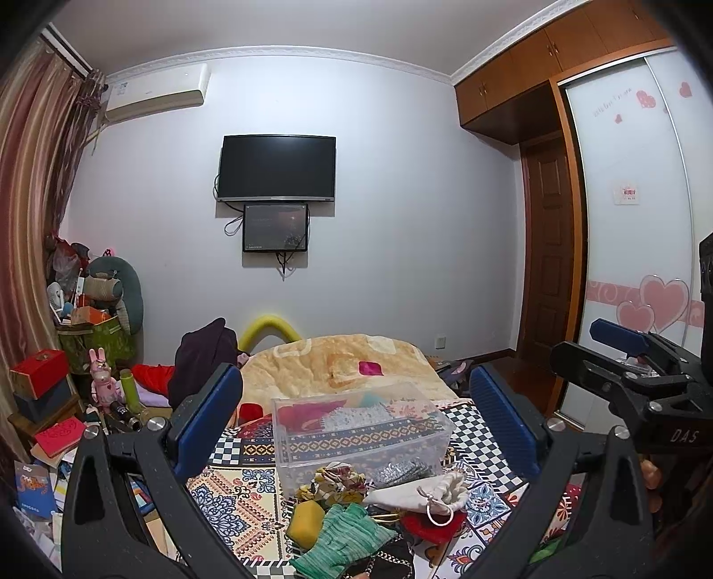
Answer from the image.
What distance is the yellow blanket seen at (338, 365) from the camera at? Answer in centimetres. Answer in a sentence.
The distance between the lens and the yellow blanket seen at (338, 365) is 95.2 cm.
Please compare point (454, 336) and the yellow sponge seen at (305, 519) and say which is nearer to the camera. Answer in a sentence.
Between point (454, 336) and the yellow sponge seen at (305, 519), the lens is nearest to the yellow sponge seen at (305, 519).
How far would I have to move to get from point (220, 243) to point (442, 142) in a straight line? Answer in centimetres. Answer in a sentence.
Point (442, 142) lies at a distance from point (220, 243) of about 181.0 cm.
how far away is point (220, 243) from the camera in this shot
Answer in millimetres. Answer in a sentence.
Point (220, 243) sits 1551 mm from the camera.
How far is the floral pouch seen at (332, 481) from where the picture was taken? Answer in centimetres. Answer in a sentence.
Seen from the camera, the floral pouch seen at (332, 481) lies at a depth of 27.1 cm.
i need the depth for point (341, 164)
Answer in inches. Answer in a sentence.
The range from the camera to point (341, 164) is 67.0 in.
